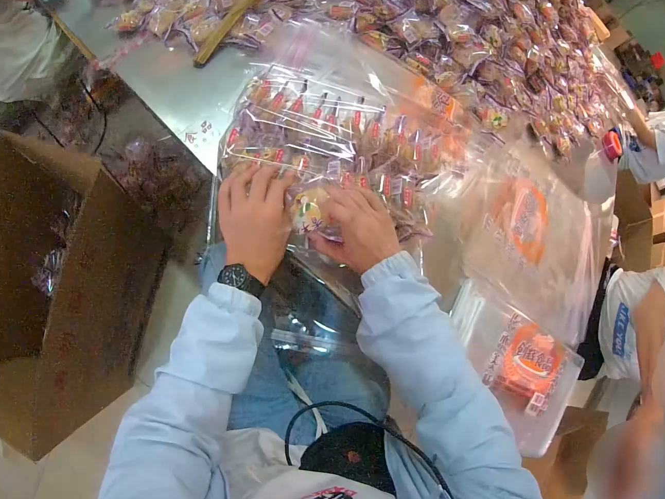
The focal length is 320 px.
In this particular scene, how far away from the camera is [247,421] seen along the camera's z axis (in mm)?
422

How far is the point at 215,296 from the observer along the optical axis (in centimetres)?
34.5

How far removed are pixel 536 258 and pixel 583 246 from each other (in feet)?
0.765

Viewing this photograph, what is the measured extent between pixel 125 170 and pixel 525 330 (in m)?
1.222

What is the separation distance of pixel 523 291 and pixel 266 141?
1.880 feet

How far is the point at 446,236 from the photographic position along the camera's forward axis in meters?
0.541

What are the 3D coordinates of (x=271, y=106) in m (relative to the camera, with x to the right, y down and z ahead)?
(-0.088, -0.207, 0.422)

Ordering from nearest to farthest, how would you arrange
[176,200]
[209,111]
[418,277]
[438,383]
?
[438,383], [418,277], [209,111], [176,200]

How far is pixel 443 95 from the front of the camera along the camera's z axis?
0.532 meters

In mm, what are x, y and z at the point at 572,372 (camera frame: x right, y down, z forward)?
(551, 278, 528)

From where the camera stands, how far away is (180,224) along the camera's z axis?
0.995m

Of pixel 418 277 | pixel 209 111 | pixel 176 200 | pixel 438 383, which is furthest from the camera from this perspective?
pixel 176 200

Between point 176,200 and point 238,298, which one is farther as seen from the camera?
point 176,200

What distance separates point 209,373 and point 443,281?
1.337 feet

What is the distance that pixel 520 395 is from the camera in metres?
0.500

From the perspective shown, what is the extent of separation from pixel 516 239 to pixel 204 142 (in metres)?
0.623

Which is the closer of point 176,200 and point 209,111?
point 209,111

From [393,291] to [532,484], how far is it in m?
0.287

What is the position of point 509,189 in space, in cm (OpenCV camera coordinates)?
(38.3, -13.1, 60.3)

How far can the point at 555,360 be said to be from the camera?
527mm

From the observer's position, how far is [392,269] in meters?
0.396

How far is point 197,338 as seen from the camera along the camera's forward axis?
1.031 ft
